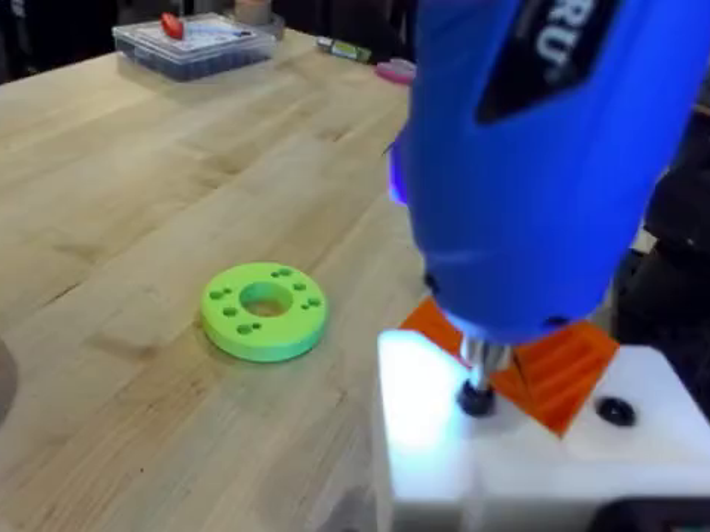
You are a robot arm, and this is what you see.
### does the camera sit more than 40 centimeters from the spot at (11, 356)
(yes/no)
no

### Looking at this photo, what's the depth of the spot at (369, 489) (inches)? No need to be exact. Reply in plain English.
The spot at (369, 489) has a depth from the camera of 12 inches.

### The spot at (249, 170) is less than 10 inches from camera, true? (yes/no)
no

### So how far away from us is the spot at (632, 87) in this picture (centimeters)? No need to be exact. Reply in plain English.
The spot at (632, 87) lies at roughly 8 centimeters from the camera.

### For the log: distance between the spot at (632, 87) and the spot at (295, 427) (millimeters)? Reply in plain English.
The spot at (632, 87) and the spot at (295, 427) sit about 286 millimeters from each other.

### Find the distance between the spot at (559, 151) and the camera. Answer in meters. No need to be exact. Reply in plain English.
The range from the camera to the spot at (559, 151) is 0.09 meters.

